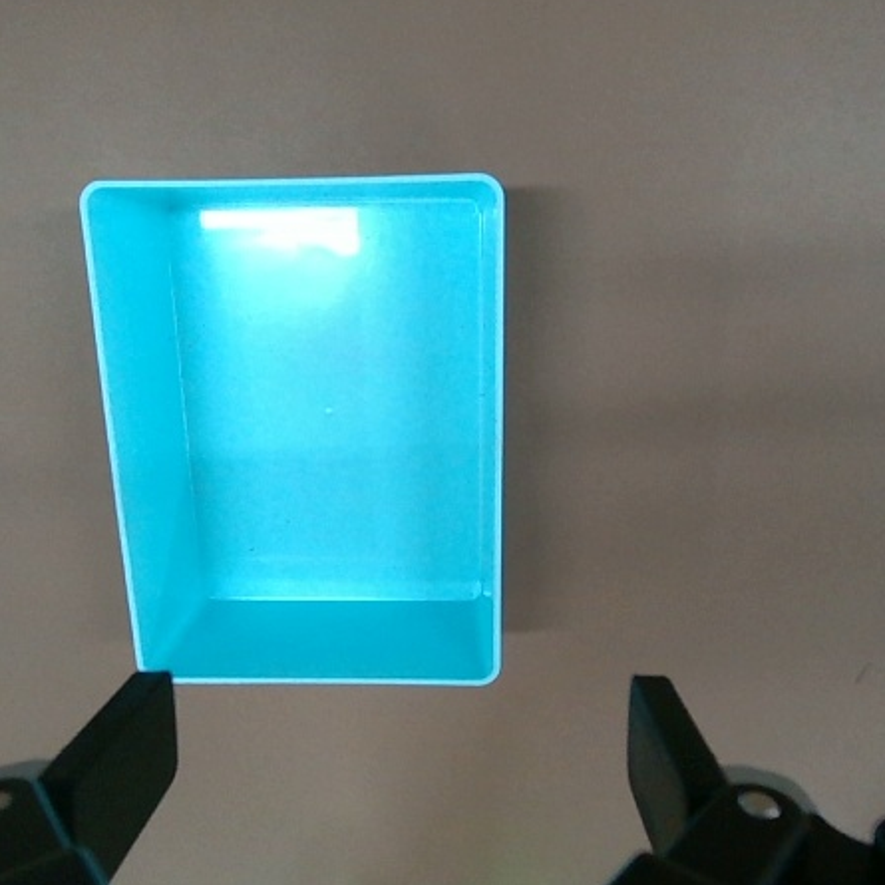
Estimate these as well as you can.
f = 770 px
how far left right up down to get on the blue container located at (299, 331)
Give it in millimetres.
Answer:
98 left and 97 up
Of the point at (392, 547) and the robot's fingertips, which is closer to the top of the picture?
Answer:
the point at (392, 547)
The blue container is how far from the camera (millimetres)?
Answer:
554
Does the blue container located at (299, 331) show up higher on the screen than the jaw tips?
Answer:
yes
